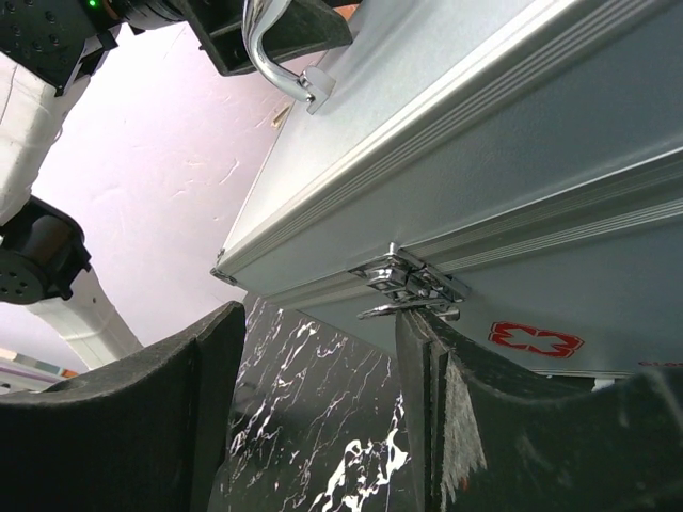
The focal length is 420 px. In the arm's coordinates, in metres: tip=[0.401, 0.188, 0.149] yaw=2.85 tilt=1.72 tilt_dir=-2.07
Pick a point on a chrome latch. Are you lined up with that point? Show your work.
Chrome latch: at (413, 283)
Where the gripper would land, going straight down: (550, 427)
Error right in the image: about 0.029 m (measured parallel to the ground, though from here the point appears left of the landing spot)
Error up in the image: about -0.003 m
Image right, in the arm's axes = (cos(yaw), sin(yaw)) = (cos(2.85), sin(2.85)) = (-0.958, 0.287)
Image up, in the arm's axes = (-sin(yaw), cos(yaw)) = (-0.287, -0.958)
Move = error right * image right + error up * image up = 0.029 * (-0.958, 0.287) + (-0.003) * (-0.287, -0.958) = (-0.027, 0.011) m
Target = tip + move = (0.401, 0.188) + (-0.027, 0.011) = (0.374, 0.199) m
Length of the move = sqrt((-0.027)^2 + 0.011^2) = 0.029 m
Lined up (within 0.02 m)? 0.029 >= 0.02, so no
